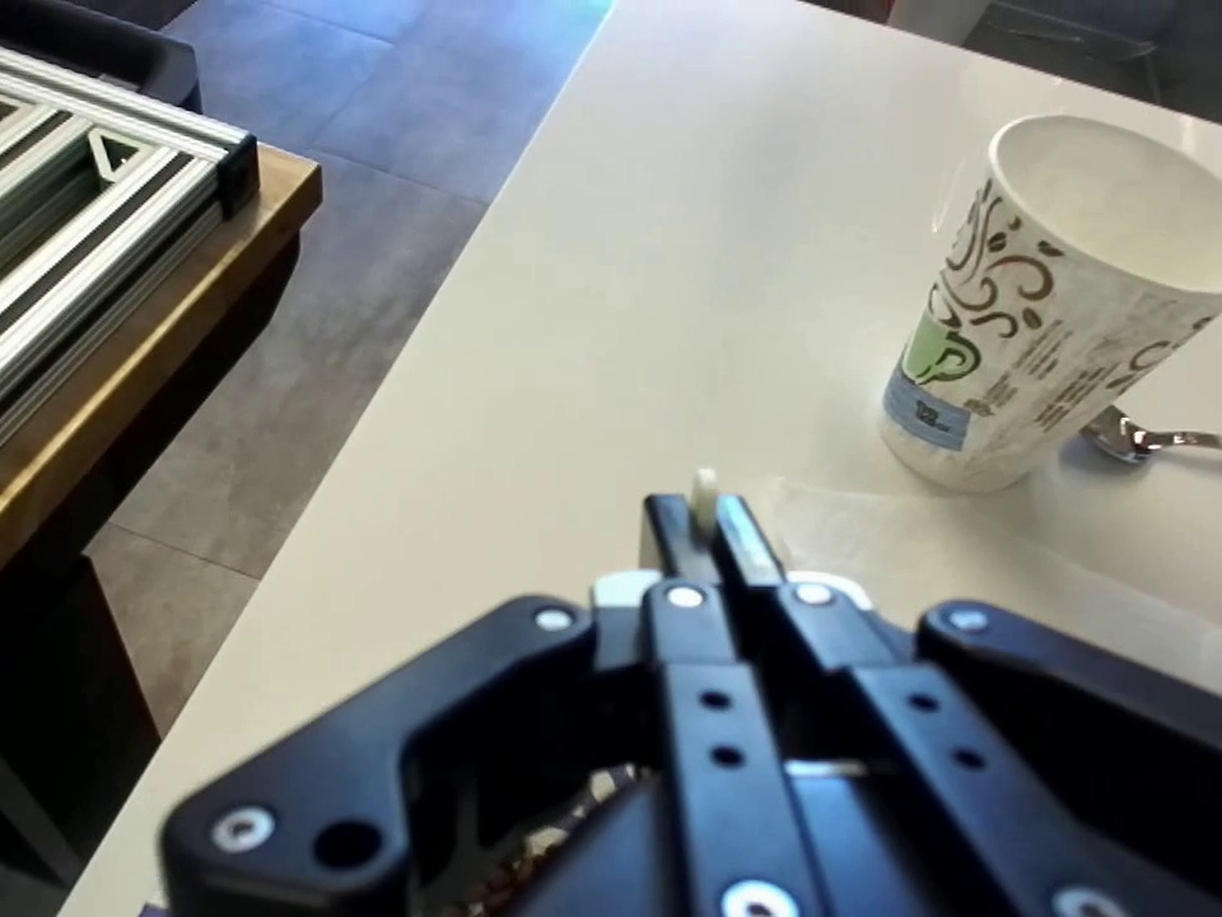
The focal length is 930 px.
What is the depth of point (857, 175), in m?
0.478
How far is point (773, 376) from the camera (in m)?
0.377
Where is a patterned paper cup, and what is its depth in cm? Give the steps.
Location: (1068, 306)
Endpoints: (974, 199), (1124, 392)
Apparent size = √((1124 − 974)² + (392 − 199)²) = 244 px
Physical size ≈ 7.8 cm
Depth = focal length × physical size ÷ apparent size = 930 × 7.8 ÷ 244 = 29.7 cm
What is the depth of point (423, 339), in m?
0.364
